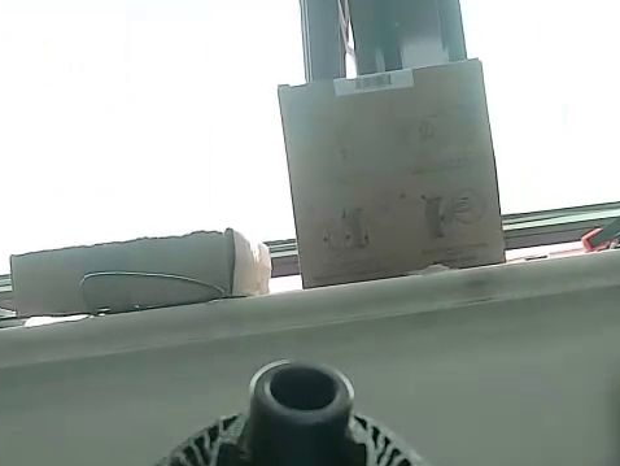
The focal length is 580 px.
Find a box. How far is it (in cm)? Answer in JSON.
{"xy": [392, 152], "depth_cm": 52.2}
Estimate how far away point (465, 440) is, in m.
0.484
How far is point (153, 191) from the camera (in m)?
0.771
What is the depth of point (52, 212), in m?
0.761
